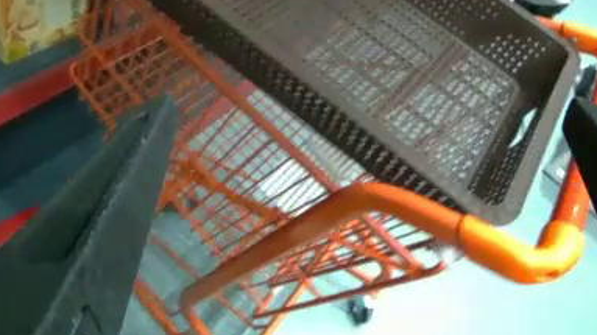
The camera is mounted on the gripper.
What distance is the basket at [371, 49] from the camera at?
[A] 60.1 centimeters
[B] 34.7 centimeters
[A]
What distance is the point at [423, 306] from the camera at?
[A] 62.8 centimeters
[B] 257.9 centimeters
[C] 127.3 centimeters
[C]
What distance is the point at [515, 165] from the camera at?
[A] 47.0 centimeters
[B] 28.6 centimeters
[A]
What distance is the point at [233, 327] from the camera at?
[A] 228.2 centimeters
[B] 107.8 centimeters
[B]
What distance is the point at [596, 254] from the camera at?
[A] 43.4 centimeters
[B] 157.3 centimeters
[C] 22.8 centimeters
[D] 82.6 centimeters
[B]
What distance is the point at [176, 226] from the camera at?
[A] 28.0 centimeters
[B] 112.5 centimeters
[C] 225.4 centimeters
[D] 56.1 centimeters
[B]
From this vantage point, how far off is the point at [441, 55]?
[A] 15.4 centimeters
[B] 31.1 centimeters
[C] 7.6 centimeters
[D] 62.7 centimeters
[D]
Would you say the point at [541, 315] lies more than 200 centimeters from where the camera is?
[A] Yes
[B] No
[B]
